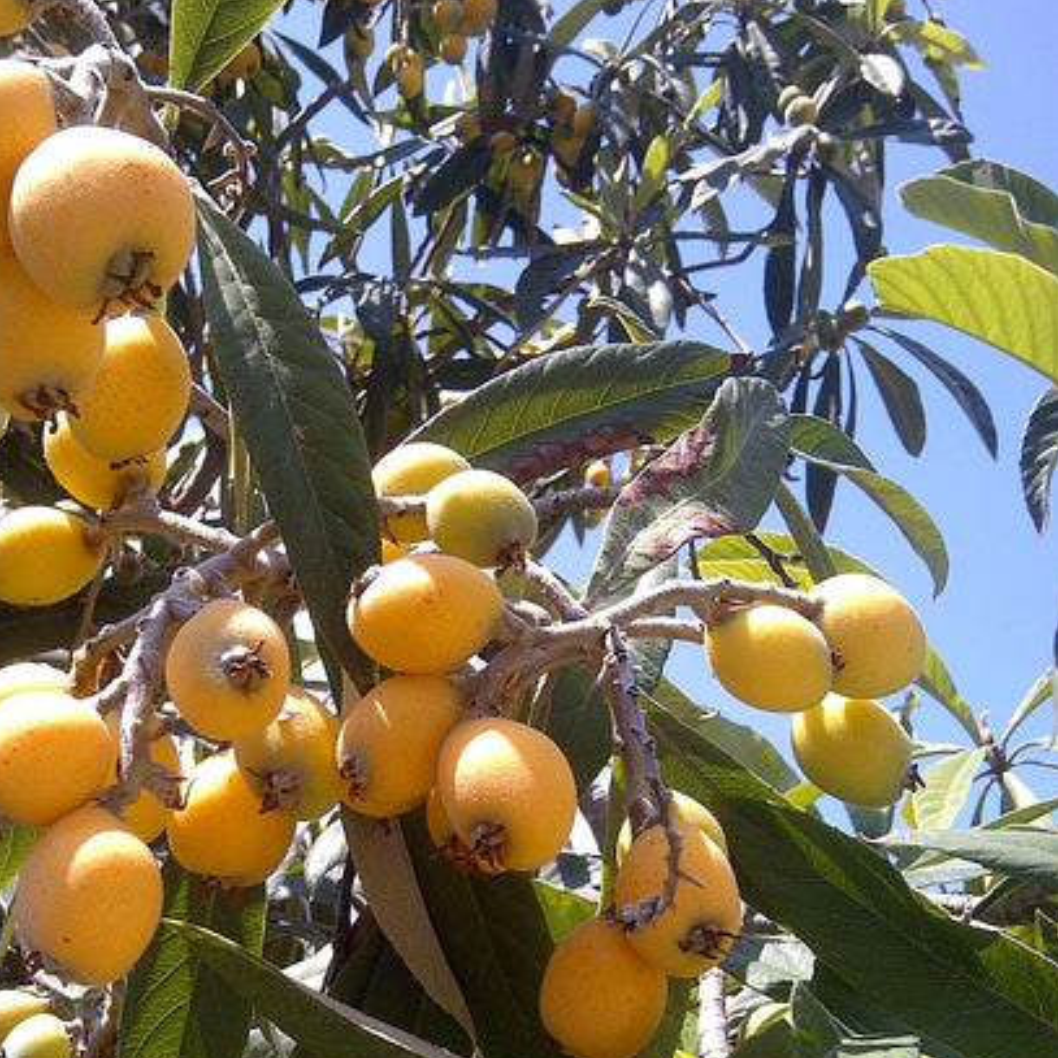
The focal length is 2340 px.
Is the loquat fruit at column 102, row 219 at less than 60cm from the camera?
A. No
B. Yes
B
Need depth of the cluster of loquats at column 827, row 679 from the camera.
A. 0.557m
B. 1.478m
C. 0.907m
A
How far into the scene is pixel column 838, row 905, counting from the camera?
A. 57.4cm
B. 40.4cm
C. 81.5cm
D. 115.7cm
A
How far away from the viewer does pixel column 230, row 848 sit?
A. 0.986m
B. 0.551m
B
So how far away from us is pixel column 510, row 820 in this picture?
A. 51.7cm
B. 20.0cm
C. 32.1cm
A
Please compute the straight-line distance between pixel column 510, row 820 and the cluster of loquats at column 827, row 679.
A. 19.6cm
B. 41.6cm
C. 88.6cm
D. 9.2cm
D
